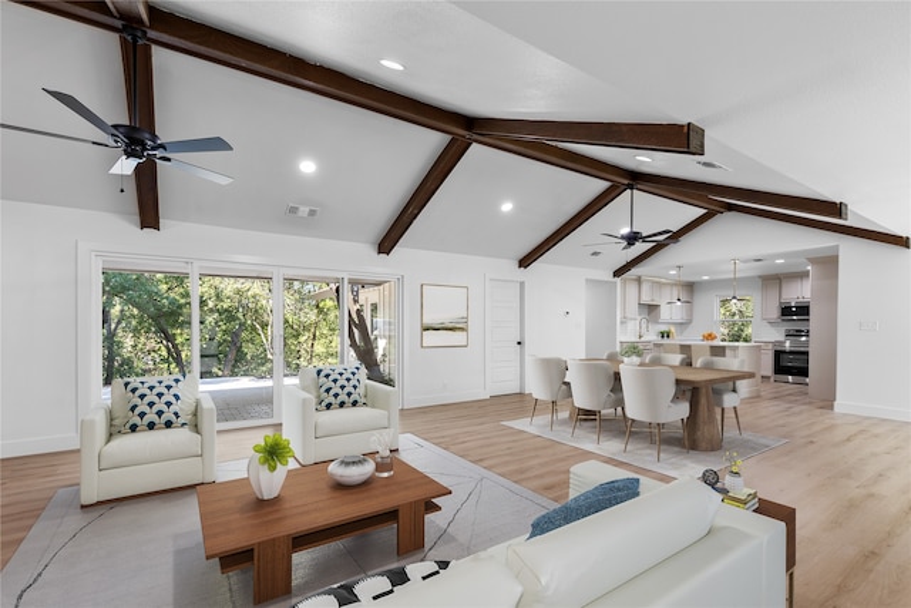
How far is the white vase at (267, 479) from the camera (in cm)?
232.0
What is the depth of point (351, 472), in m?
2.527
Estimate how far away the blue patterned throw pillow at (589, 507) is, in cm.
142.2
